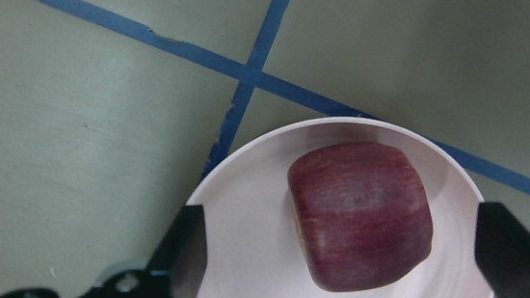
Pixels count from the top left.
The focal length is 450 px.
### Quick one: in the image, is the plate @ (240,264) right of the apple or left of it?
Left.

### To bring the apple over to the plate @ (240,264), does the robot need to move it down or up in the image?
Down.

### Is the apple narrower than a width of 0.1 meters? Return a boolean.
True

